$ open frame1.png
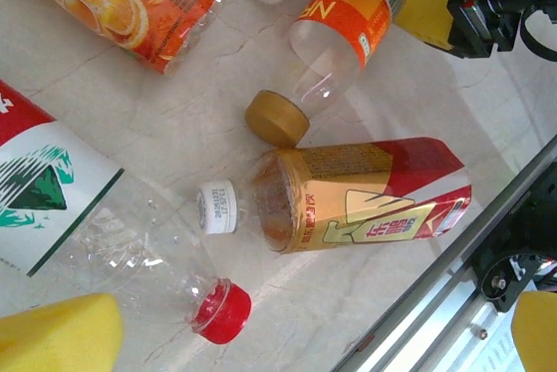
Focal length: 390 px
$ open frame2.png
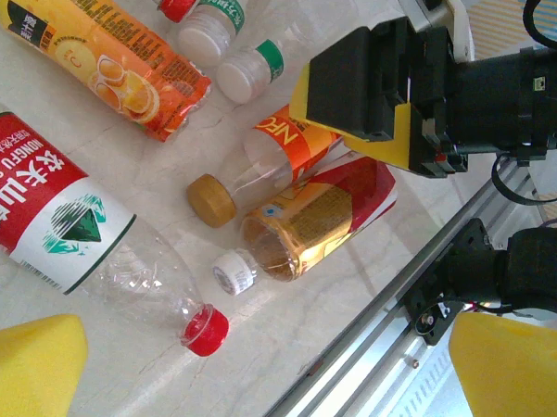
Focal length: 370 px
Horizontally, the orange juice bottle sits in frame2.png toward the left.
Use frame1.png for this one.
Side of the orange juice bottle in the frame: right.
